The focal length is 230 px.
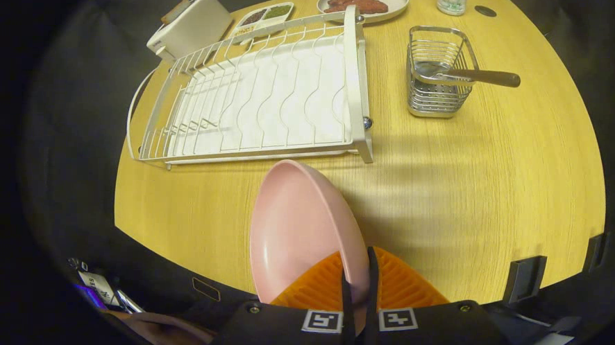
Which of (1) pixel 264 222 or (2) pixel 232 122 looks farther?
(2) pixel 232 122

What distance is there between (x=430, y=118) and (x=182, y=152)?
16.58 inches

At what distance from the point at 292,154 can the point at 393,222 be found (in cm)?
16.0

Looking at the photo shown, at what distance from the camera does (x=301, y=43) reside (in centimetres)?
36.4

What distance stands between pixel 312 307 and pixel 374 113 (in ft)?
0.903

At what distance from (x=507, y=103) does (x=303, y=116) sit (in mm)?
308

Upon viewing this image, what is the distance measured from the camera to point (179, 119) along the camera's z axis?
422 mm

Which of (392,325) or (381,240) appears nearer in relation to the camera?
(392,325)

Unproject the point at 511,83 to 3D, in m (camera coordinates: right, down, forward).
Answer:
(0.150, -0.079, 0.106)

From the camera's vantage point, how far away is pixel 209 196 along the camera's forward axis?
344 mm

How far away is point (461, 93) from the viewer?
19.3 centimetres

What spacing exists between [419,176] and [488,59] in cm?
27.9

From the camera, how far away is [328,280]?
103 millimetres

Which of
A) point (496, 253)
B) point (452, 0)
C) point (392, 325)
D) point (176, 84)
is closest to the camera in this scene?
point (392, 325)

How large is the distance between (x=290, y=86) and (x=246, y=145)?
127mm

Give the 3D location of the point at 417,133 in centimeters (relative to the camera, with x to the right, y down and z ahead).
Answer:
(13.8, -5.7, 26.0)

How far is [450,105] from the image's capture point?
223 mm

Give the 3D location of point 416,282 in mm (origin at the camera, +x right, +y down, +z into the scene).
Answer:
(48, 62, 88)

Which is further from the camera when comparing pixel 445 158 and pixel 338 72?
pixel 338 72

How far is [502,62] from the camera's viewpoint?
232 mm

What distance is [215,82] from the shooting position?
1.359 feet

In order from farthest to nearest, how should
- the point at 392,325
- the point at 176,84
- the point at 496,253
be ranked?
1. the point at 176,84
2. the point at 496,253
3. the point at 392,325

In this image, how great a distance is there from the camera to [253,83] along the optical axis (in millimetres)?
371
